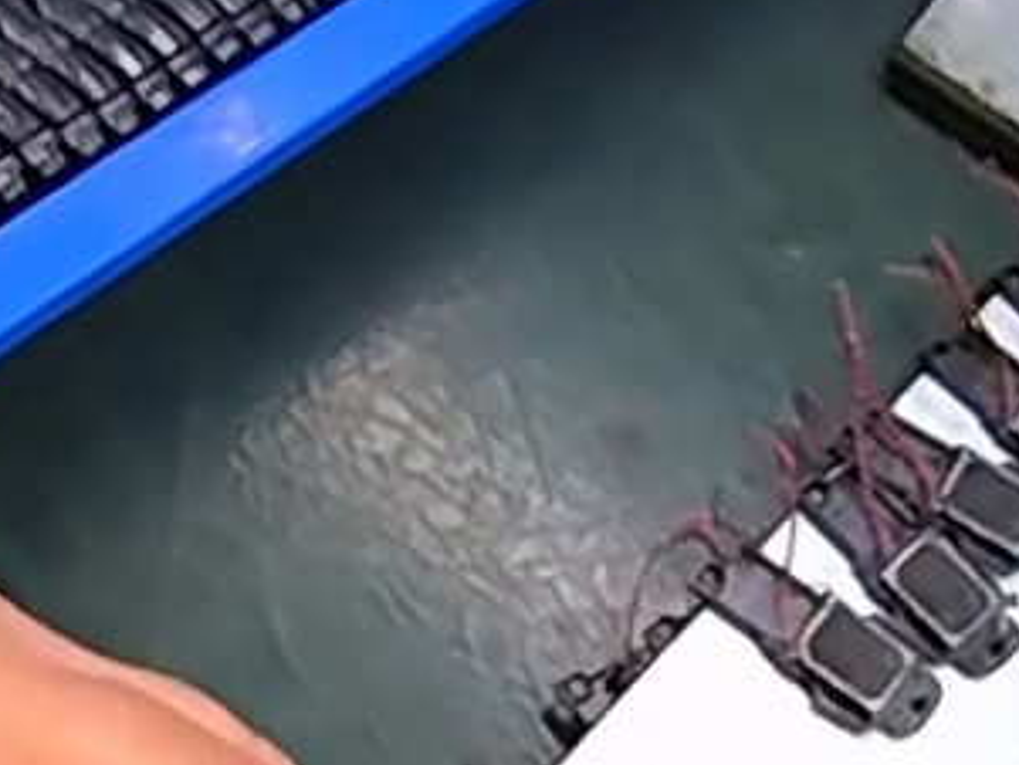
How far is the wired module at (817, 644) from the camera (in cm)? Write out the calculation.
Endpoints: (707, 562), (923, 723)
Real size ≈ 4.0 cm
Apparent size = √((923 − 707)² + (723 − 562)²) = 269 px
Focal length ≈ 1890 px
Distance = focal length × real size ÷ apparent size = 1890 × 4.0 ÷ 269 = 28.1 cm
